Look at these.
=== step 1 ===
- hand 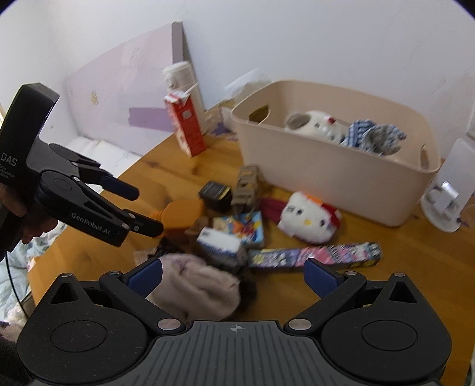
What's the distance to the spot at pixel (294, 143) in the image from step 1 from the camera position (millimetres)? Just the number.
214
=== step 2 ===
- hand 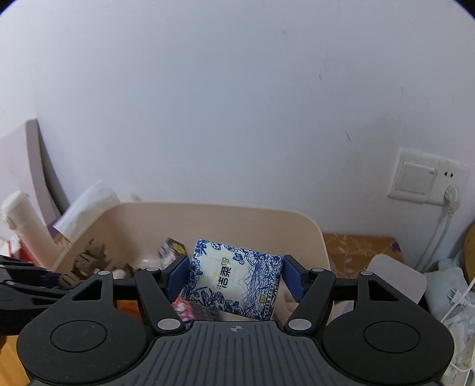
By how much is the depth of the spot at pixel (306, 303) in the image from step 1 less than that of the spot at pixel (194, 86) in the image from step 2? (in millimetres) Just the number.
53
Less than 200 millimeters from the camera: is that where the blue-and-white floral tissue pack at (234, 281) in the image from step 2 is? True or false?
True
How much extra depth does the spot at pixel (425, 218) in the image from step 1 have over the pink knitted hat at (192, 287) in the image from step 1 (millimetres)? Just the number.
88
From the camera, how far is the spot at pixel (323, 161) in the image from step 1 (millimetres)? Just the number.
210
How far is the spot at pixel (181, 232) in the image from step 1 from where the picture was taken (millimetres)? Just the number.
238
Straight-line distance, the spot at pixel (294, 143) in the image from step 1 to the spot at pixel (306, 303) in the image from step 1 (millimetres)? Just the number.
159
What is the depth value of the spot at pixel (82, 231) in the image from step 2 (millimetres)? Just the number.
211
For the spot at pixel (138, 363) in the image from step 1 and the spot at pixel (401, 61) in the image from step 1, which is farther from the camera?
spot at pixel (401, 61) in the image from step 1
